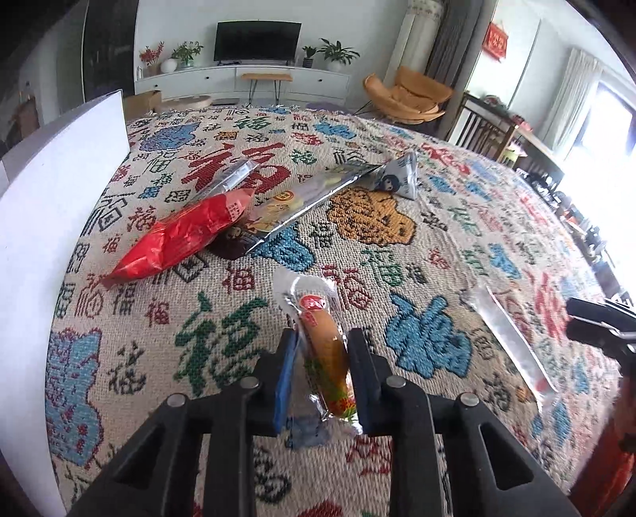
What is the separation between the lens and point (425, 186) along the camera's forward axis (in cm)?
30.0

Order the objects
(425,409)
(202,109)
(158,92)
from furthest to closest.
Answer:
(158,92)
(202,109)
(425,409)

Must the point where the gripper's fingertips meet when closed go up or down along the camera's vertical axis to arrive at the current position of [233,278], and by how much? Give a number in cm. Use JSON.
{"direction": "up", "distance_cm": 3.1}

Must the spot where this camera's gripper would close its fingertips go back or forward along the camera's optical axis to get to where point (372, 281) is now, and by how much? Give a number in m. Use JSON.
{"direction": "forward", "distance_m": 0.051}

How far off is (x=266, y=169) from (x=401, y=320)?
205 mm

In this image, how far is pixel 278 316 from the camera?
14.8cm

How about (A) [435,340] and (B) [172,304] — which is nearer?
(B) [172,304]

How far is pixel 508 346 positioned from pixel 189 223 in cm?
28.0

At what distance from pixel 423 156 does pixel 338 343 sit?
15.95 inches

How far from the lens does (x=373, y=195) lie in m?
0.25

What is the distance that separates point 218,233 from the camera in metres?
0.17

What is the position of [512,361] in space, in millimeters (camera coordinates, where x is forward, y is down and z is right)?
(156, 77, 168)

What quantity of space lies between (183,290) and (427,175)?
35.1cm

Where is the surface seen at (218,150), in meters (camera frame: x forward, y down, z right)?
(0.264, -0.157, -0.131)

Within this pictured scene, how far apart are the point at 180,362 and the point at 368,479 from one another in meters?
0.12

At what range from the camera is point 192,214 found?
152mm

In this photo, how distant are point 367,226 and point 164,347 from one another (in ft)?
0.62

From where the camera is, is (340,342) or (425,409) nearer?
(425,409)

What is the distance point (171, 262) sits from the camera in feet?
0.46

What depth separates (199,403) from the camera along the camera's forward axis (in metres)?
0.07

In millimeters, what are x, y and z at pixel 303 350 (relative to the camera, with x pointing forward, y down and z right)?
(123, 40, -9)

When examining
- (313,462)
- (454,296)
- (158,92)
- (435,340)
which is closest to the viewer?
(313,462)

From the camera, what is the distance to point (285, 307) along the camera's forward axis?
0.15m

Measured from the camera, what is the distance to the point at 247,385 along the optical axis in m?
0.07

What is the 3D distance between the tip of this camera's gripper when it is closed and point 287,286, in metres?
0.05

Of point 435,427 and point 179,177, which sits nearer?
point 435,427

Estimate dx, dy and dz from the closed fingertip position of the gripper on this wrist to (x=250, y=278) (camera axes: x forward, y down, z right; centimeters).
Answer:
(3.2, -3.2, -4.8)
